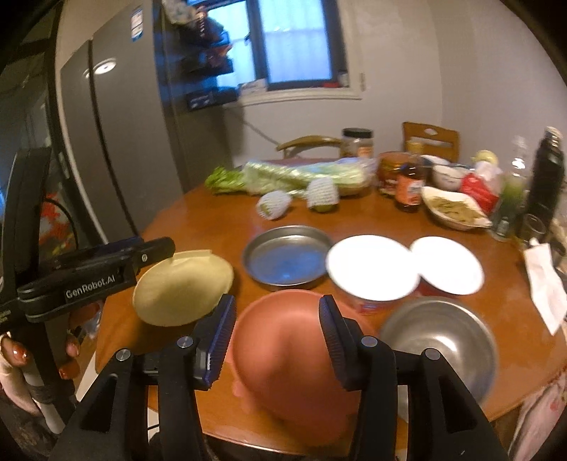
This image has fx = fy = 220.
Given 30 cm, is the point at (423, 201) nearer the camera than that? True or false? Answer: false
For the point at (245, 142) and the point at (303, 175), how much farther from the camera is the first? No need to be exact. Reply in plain English. Answer: With the point at (303, 175) set to zero depth, the point at (245, 142) sits at 95 cm.
Depth reading at the point at (267, 153)? No need to be exact. Reply in plain English. Answer: Looking through the camera, the point at (267, 153) is about 144 cm away.
Can you tell how far the point at (142, 103) is from the camera? No need to be exact. Reply in plain English. Answer: The camera's distance to the point at (142, 103) comes out to 67 cm.
Camera-to-point at (190, 296) range? No need to be exact. Reply in plain English. Answer: In this image, the depth of the point at (190, 296) is roughly 28 cm.
I want to know how far the point at (337, 145) is from the camera. No need to be exact. Reply in plain English. Answer: In this image, the depth of the point at (337, 145) is roughly 131 cm.
